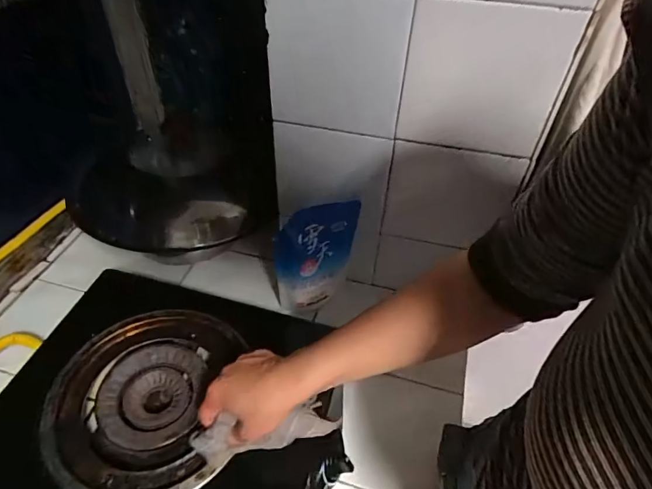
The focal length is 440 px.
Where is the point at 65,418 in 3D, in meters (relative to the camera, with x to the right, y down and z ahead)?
(-0.273, 0.182, 0.455)

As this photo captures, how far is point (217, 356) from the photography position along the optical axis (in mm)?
550

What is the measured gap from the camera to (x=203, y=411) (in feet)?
1.44

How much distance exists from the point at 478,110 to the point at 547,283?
8.69 inches

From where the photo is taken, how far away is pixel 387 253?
2.162 feet

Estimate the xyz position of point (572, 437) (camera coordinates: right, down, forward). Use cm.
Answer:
(12.3, 9.7, 22.2)

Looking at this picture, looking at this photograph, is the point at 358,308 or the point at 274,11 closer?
the point at 274,11

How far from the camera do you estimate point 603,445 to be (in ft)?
0.69

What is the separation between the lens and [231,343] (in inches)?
21.46

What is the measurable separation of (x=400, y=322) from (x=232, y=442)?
0.699 feet

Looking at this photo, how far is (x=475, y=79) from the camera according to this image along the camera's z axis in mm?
449

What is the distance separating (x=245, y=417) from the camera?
0.40m

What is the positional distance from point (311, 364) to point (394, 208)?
0.891ft

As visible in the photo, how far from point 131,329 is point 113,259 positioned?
197 mm

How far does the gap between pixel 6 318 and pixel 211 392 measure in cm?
41.7

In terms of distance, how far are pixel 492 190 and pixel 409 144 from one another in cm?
11.7

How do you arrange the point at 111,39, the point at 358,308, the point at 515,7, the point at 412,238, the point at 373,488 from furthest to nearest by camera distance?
the point at 111,39 → the point at 358,308 → the point at 412,238 → the point at 373,488 → the point at 515,7

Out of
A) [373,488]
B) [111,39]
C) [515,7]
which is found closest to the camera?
[515,7]

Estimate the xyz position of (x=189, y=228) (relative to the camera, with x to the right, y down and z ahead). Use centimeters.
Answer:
(-19.8, -2.4, 63.8)

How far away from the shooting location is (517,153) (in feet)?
1.64

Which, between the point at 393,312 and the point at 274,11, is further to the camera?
the point at 274,11

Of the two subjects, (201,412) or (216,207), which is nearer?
(201,412)

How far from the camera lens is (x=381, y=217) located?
613 mm
